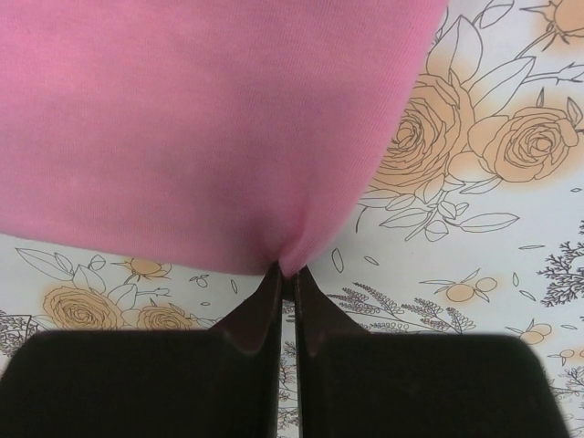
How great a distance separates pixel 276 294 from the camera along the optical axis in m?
0.10

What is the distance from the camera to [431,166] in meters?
0.12

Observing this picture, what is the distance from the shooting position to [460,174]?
0.12 metres

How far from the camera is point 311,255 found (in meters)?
0.14

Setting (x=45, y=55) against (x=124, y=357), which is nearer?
(x=124, y=357)

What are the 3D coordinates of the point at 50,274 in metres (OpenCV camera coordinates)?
(-0.111, 0.024, 0.163)

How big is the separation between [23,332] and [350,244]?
0.18m

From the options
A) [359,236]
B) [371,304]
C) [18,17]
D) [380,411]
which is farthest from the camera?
[371,304]

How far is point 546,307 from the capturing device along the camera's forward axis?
15.5cm

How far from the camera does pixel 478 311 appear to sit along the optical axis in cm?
15.8

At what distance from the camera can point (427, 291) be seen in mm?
154

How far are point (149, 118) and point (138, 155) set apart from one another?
0.047 feet

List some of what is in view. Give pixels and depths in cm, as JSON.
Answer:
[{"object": "pink cloth", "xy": [201, 119], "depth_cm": 11.2}]

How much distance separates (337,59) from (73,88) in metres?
0.08

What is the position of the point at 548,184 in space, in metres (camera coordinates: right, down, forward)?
(0.089, -0.013, 0.123)

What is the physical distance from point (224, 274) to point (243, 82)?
8.3 centimetres

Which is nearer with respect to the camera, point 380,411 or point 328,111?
point 380,411

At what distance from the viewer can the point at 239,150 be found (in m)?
0.12
